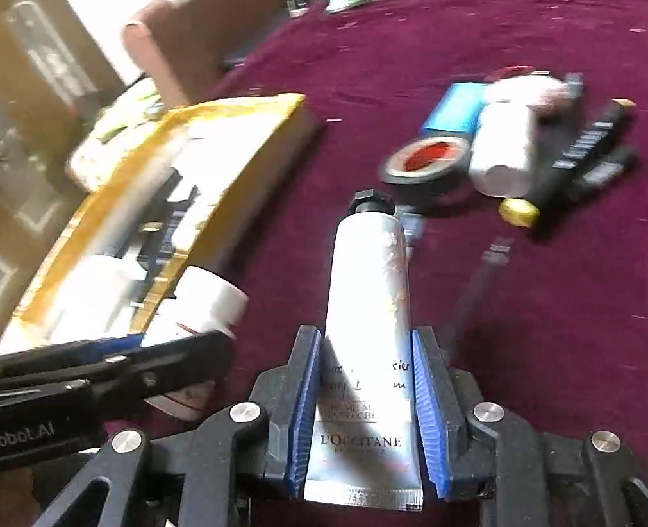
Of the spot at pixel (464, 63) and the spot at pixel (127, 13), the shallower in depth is the spot at pixel (464, 63).
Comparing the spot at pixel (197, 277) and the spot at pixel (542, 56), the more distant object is the spot at pixel (542, 56).
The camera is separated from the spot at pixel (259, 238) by 280 mm.
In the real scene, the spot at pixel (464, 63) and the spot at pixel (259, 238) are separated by 243 mm, point to point.
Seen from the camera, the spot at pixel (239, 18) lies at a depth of 1418 mm.
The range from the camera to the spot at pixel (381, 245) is 131 mm.
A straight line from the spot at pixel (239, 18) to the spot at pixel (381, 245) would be 1688 mm long.
